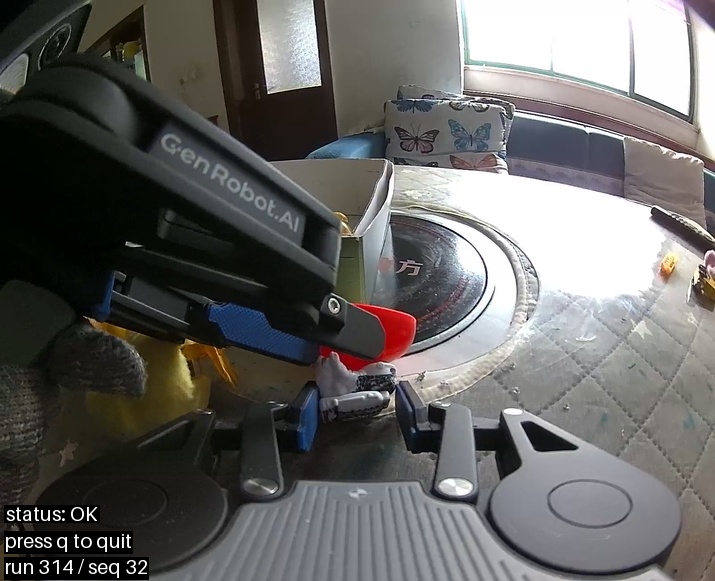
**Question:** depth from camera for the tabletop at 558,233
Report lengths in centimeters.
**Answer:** 33.0

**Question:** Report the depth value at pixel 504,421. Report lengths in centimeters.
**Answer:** 8.2

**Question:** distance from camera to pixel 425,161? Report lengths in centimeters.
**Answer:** 143.7

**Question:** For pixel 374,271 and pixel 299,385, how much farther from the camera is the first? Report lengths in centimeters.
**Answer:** 4.7

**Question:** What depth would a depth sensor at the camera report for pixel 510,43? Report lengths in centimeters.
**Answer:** 168.0

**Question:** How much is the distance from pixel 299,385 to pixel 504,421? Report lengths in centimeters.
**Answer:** 13.3

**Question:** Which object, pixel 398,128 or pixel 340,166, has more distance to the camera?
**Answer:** pixel 398,128

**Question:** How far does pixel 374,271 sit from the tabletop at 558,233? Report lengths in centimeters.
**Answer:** 24.7

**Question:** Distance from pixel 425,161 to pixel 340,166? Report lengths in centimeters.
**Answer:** 127.6

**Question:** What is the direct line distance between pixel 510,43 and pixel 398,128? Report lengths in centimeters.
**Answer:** 146.5

